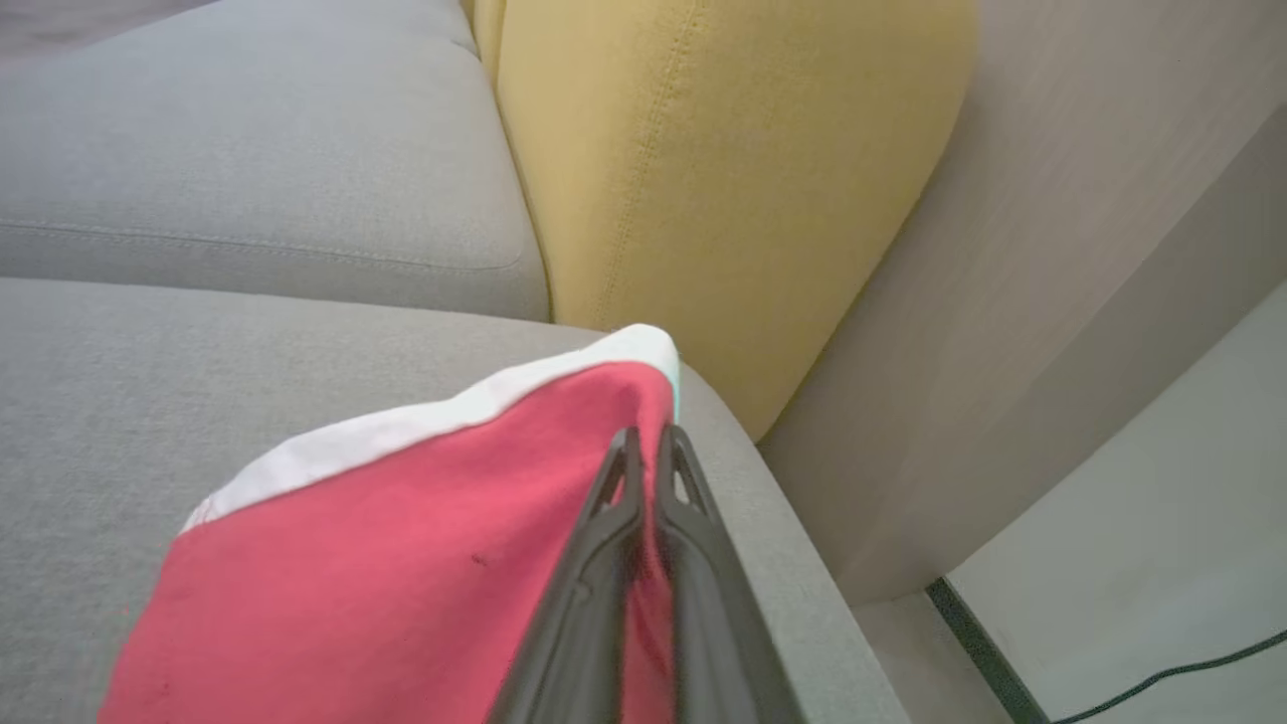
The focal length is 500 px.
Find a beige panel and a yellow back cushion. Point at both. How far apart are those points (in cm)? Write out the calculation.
Beige panel: at (1057, 250), depth ≈ 39.6 cm
Yellow back cushion: at (725, 171), depth ≈ 39.6 cm
Gap across the image ≈ 28.0 cm
Depth gap = 39.6 - 39.6 = 0.0 cm
Straight-line distance = sqrt(gap across the image^2 + depth gap^2) = sqrt(28.0^2 + 0.0^2) = 28.0 cm
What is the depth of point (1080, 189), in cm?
37.8
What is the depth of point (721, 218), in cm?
42.3
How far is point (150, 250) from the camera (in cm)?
36.5
